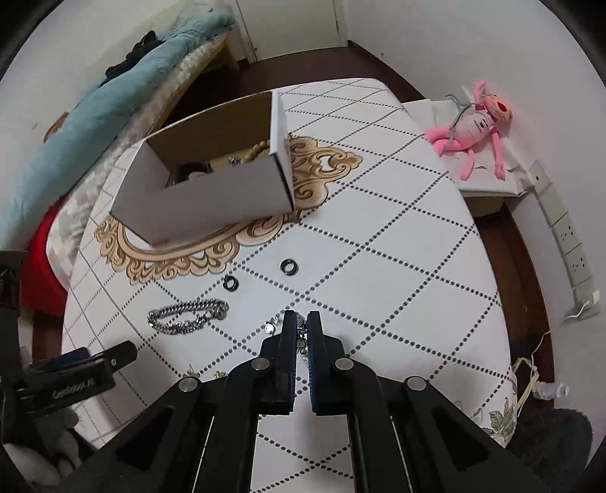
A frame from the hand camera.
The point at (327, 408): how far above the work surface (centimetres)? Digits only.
9.9
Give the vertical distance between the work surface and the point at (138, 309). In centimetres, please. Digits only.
0.0
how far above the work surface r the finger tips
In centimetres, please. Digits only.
4.3
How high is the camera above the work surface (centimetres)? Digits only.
17.4
